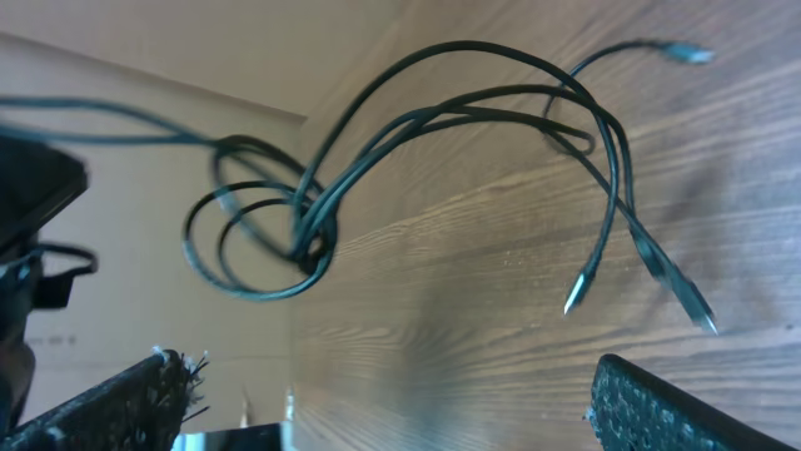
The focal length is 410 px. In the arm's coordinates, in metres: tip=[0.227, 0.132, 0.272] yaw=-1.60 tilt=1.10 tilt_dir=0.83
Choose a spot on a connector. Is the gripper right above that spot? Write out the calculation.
Connector: pixel (685, 51)
Where the gripper would land: (779, 330)
Offset right in the picture ≈ -0.027 m
Offset up in the picture ≈ 0.206 m
Picture right, in the arm's axes = (cos(yaw), sin(yaw)) = (cos(-1.60), sin(-1.60)) = (-0.029, -1.000)
Picture up, in the arm's axes = (-sin(yaw), cos(yaw)) = (1.000, -0.029)
Move = offset right × picture right + offset up × picture up = -0.027 × (-0.029, -1.000) + 0.206 × (1.000, -0.029) = (0.207, 0.021) m
Target = tip + move = (0.227, 0.132) + (0.207, 0.021) = (0.434, 0.153) m
Length of the move = √(0.207² + 0.021²) = 0.208 m
Lined up (within 0.02 m)? 0.208 ≥ 0.02, so no
